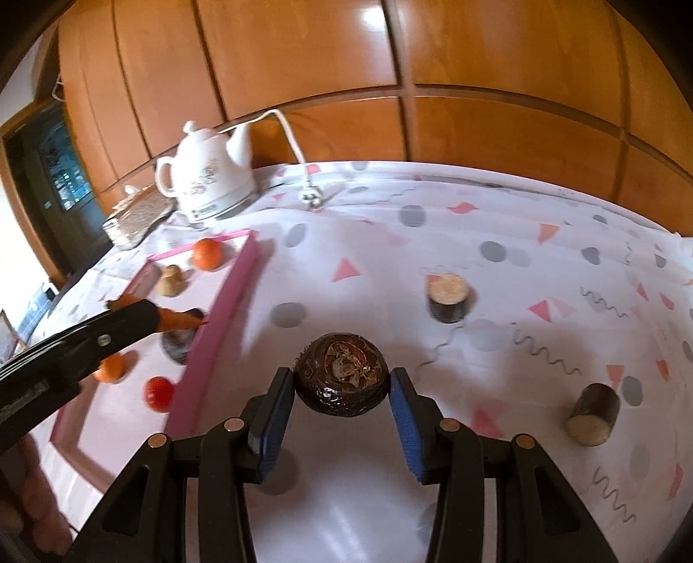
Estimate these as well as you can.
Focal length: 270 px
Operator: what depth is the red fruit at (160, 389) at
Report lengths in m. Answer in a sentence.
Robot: The distance between the lens and the red fruit at (160, 389) is 0.156 meters.
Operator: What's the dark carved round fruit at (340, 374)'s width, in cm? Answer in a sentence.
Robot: To fit around the dark carved round fruit at (340, 374), the fingers should spread 4.2 centimeters.
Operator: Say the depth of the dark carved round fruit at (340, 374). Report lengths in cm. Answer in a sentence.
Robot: Seen from the camera, the dark carved round fruit at (340, 374) lies at a depth of 11.1 centimeters.
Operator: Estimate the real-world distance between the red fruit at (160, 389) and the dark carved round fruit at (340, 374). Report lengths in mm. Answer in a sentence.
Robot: The red fruit at (160, 389) and the dark carved round fruit at (340, 374) are 144 millimeters apart.
